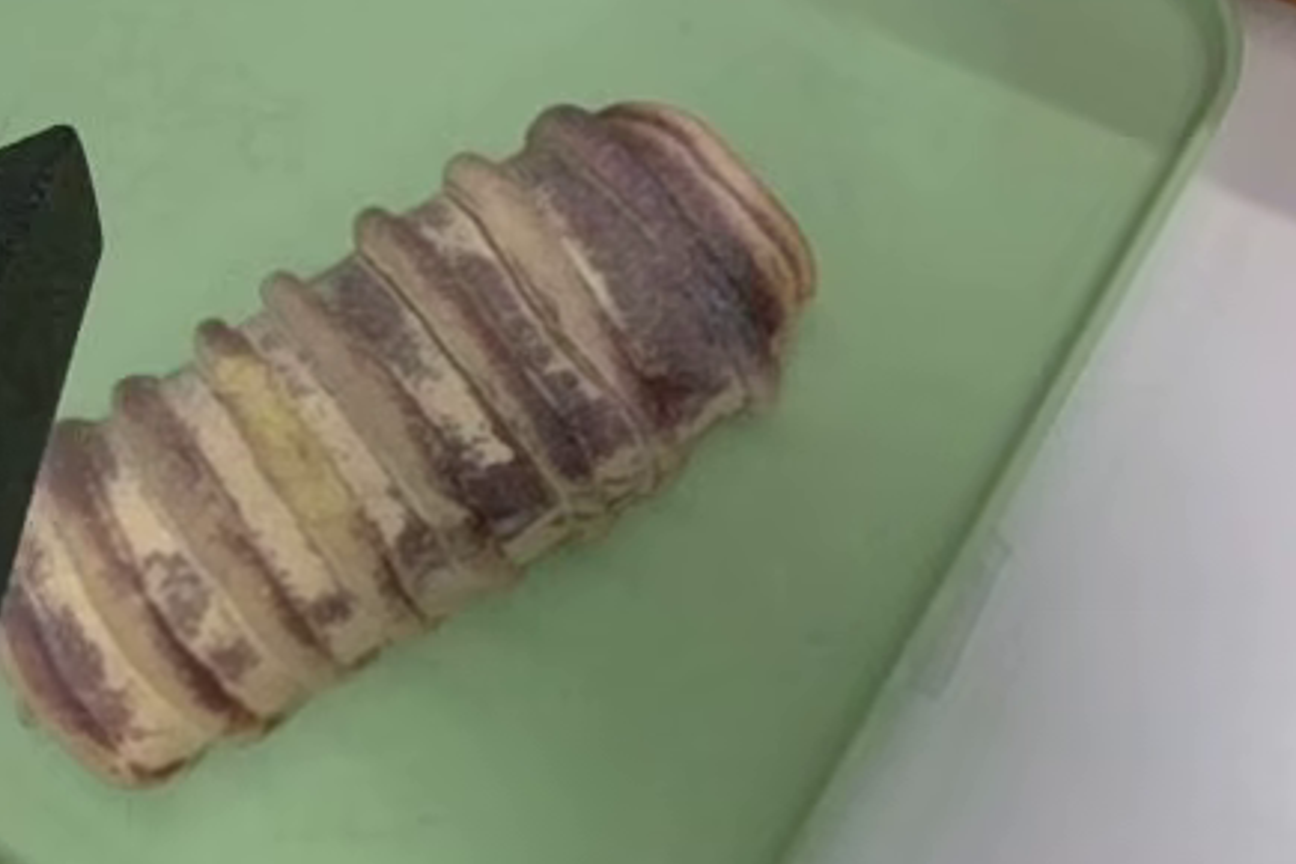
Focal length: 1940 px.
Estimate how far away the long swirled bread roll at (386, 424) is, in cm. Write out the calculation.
True size ~ 6.1 cm
Edges: (300, 278), (485, 591)
Apparent size = sqrt((485 - 300)**2 + (591 - 278)**2) = 364 px
Distance from the camera = focal length * true size / apparent size = 1940 * 6.1 / 364 = 32.5 cm
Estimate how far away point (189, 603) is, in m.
0.308
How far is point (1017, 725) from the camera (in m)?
0.325
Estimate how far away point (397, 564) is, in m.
0.316
